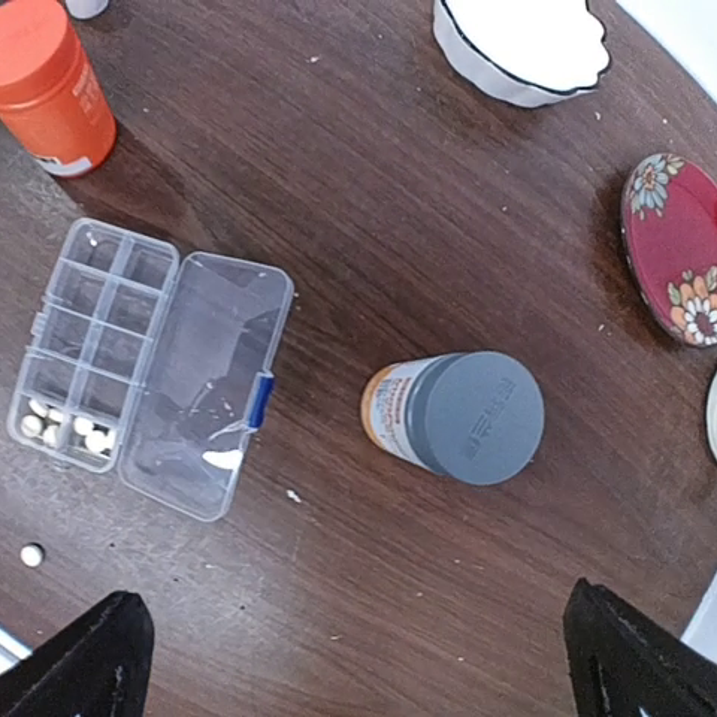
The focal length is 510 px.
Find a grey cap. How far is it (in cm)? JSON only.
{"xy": [481, 426], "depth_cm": 18.4}
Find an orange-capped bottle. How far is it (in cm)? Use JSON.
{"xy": [26, 63], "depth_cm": 15.7}
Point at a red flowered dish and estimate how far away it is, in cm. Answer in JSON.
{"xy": [680, 227], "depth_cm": 34.3}
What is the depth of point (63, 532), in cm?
24.5
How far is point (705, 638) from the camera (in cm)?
33.4
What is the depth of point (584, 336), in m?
0.322
